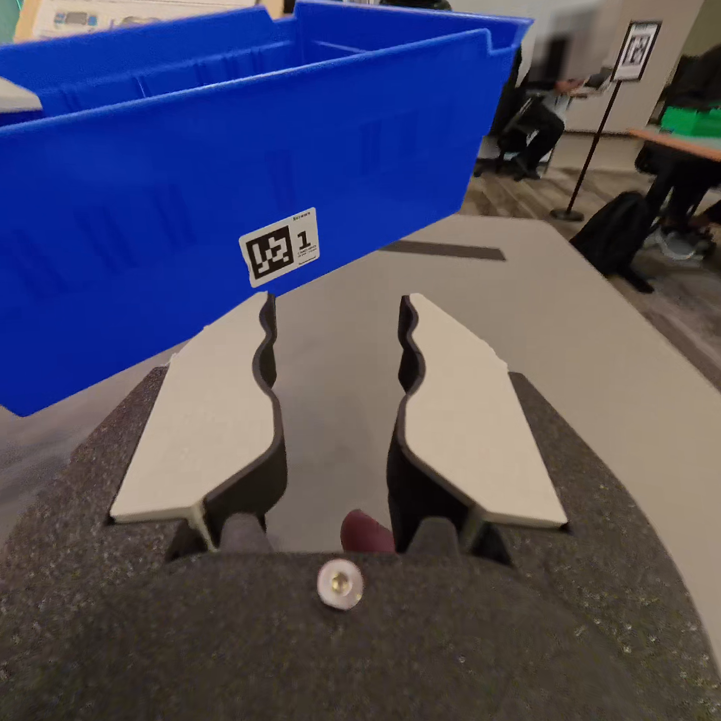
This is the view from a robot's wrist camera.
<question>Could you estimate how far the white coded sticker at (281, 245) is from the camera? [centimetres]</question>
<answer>17 centimetres</answer>
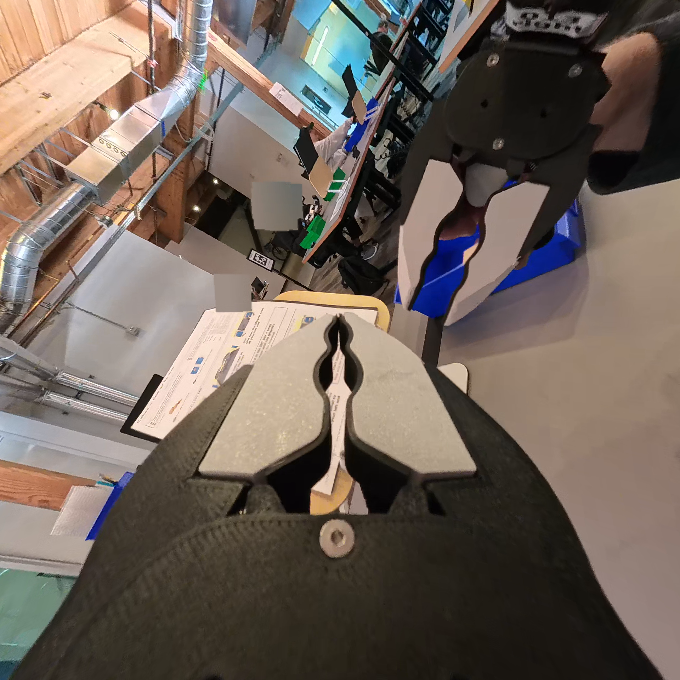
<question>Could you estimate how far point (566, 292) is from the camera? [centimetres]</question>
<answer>40 centimetres</answer>
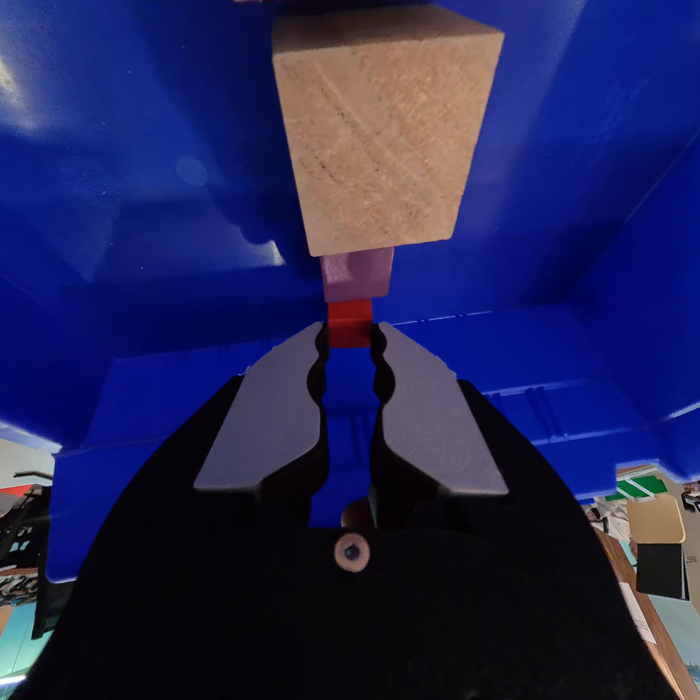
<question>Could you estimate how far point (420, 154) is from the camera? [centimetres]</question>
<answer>6 centimetres</answer>
